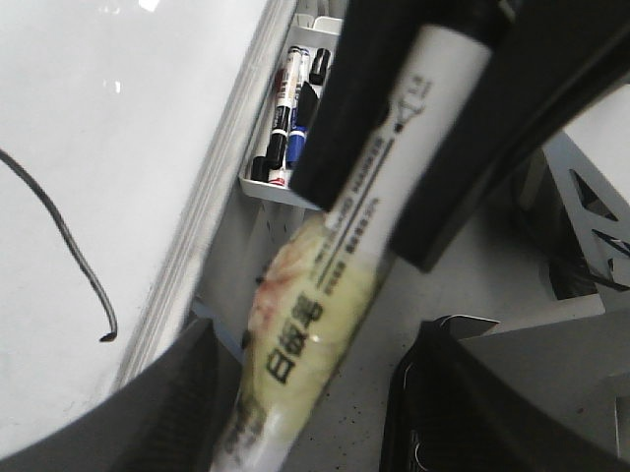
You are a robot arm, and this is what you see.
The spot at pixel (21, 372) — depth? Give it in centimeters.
about 16.9 centimeters
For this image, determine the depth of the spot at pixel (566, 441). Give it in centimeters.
about 6.8 centimeters
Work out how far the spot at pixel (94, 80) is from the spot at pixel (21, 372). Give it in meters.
about 0.119 meters
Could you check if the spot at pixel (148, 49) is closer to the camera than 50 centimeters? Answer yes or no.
yes
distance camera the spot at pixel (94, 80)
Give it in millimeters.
about 208 millimeters
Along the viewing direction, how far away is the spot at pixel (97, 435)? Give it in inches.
about 2.7 inches
